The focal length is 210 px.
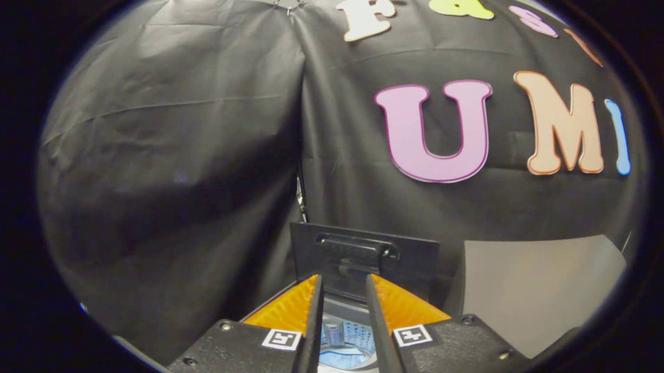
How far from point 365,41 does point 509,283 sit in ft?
2.453

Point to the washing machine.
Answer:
(348, 351)

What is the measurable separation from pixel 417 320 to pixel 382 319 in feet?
0.057

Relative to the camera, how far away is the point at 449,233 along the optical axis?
481 mm

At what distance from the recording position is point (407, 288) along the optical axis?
13.72 inches

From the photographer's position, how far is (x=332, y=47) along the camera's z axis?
0.560 m

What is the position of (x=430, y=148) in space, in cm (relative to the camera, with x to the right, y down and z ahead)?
(24.6, -11.2, 47.8)

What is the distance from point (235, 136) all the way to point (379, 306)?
1.788 feet

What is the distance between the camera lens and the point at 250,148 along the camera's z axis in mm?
528

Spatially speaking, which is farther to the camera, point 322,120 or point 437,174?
point 322,120

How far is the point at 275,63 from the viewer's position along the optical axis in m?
0.562

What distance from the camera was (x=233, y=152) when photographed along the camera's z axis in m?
0.498

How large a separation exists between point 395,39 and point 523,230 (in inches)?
27.92

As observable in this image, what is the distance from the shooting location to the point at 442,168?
469 mm

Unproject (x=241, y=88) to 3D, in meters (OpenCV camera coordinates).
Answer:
(-0.271, -0.330, 0.507)

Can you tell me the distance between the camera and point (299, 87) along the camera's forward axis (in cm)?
60.0

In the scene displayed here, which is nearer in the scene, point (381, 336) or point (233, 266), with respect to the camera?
point (381, 336)

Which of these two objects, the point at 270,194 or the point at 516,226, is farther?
the point at 270,194
